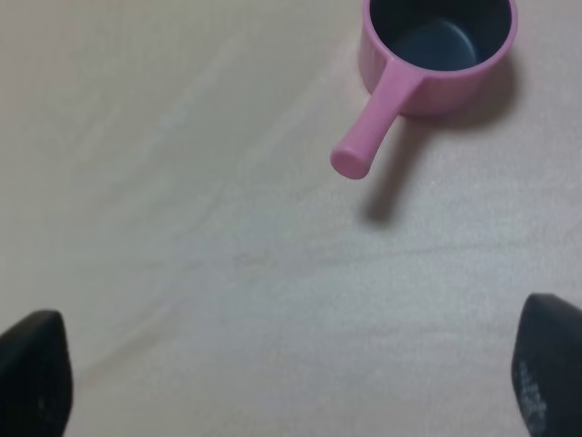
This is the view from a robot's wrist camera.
Input: I want to know the distance between the gripper fingertips and the small pink saucepan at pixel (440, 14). Report lengths in mm. Tell me briefly.
Output: Roughly 335 mm.
